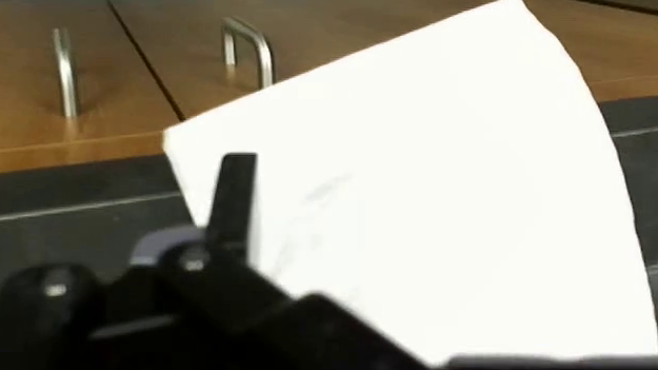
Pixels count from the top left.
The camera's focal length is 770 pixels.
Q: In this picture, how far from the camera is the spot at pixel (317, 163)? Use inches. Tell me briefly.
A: 9.7 inches.
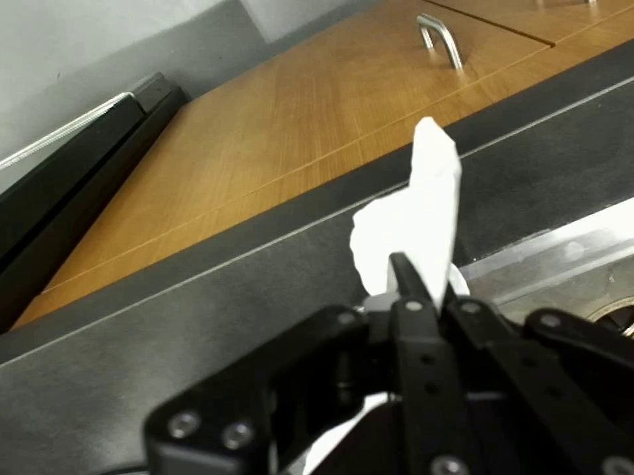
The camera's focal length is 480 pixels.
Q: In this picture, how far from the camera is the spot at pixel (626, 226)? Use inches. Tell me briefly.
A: 8.8 inches.
